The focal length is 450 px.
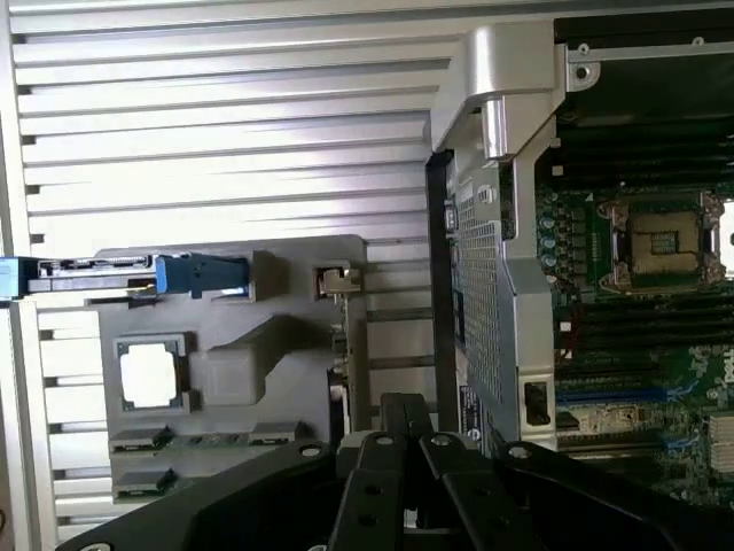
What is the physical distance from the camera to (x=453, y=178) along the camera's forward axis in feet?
1.051

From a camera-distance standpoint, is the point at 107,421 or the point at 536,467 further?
the point at 107,421

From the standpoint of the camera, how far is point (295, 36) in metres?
0.357

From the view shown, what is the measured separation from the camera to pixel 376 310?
0.369 meters

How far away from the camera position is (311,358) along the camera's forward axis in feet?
1.182

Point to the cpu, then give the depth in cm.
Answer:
[150,374], 34.8 cm

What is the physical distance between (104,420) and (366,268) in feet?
0.830

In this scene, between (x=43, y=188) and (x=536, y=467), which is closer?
(x=536, y=467)

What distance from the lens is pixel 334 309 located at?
1.169 ft

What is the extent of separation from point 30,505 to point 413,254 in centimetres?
38.4

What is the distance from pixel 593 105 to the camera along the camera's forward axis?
0.981ft

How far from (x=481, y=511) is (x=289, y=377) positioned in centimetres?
29.7

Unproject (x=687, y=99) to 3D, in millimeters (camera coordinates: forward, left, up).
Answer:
(291, -209, 118)

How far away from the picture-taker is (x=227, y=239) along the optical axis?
1.201ft

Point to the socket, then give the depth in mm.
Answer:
[664,241], 343 mm

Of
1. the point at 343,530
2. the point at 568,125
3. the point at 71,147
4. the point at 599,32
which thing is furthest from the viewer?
the point at 71,147

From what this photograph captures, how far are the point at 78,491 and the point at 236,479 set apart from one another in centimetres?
38.3

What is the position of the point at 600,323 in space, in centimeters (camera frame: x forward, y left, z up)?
(34.9, -18.2, -3.3)

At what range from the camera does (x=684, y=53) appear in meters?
0.194
